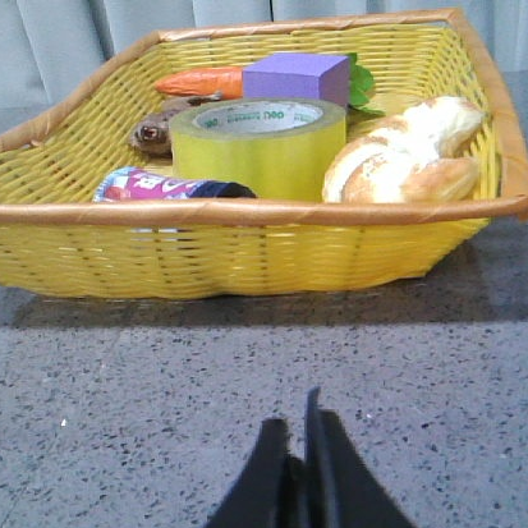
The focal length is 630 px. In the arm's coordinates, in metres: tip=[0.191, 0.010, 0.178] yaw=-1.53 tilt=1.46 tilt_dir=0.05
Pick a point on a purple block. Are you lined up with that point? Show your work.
Purple block: at (294, 77)
Where the gripper would land if it went straight down: below the picture
Gap right in the picture ≈ 0.000 m
Gap up in the picture ≈ 0.364 m
Picture right, in the arm's axes = (cos(yaw), sin(yaw)) = (cos(-1.53), sin(-1.53)) = (0.041, -0.999)
Picture up, in the arm's axes = (-sin(yaw), cos(yaw)) = (0.999, 0.041)
Move = gap right · picture right + gap up · picture up = 0.000 · (0.041, -0.999) + 0.364 · (0.999, 0.041) = (0.364, 0.015) m
New position = tip + move = (0.191, 0.010) + (0.364, 0.015) = (0.555, 0.025) m
Length of the move = √(0.364² + 0.015²) = 0.364 m
Lined up (within 0.02 m)? 0.364 ≥ 0.02, so no
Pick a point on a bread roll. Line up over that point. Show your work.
Bread roll: at (403, 154)
Where the gripper would land if it went straight down: below the picture
Gap right in the picture ≈ 0.051 m
Gap up in the picture ≈ 0.211 m
Picture right, in the arm's axes = (cos(yaw), sin(yaw)) = (cos(-1.53), sin(-1.53)) = (0.041, -0.999)
Picture up, in the arm's axes = (-sin(yaw), cos(yaw)) = (0.999, 0.041)
Move = gap right · picture right + gap up · picture up = 0.051 · (0.041, -0.999) + 0.211 · (0.999, 0.041) = (0.213, -0.042) m
New position = tip + move = (0.191, 0.010) + (0.213, -0.042) = (0.404, -0.032) m
Length of the move = √(0.213² + (-0.042)²) = 0.217 m
Lined up before moving (within 0.02 m)? 0.217 ≥ 0.02, so no
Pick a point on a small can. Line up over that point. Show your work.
Small can: at (160, 188)
Where the gripper would land if it went straight down: below the picture
Gap right in the picture ≈ -0.069 m
Gap up in the picture ≈ 0.208 m
Picture right, in the arm's axes = (cos(yaw), sin(yaw)) = (cos(-1.53), sin(-1.53)) = (0.041, -0.999)
Picture up, in the arm's axes = (-sin(yaw), cos(yaw)) = (0.999, 0.041)
Move = gap right · picture right + gap up · picture up = -0.069 · (0.041, -0.999) + 0.208 · (0.999, 0.041) = (0.205, 0.077) m
New position = tip + move = (0.191, 0.010) + (0.205, 0.077) = (0.396, 0.087) m
Length of the move = √(0.205² + 0.077²) = 0.219 m
Lined up before moving (within 0.02 m)? 0.219 ≥ 0.02, so no
